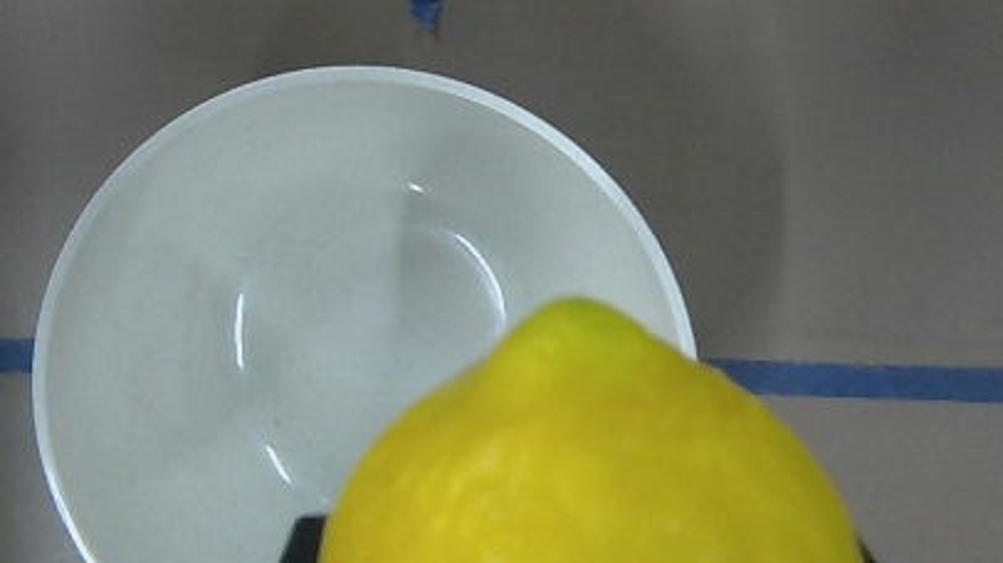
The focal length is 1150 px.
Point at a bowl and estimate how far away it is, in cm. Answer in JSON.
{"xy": [322, 240], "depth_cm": 32.5}
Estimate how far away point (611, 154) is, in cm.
32.0
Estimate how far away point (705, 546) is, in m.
0.134
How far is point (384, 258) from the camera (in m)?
0.326
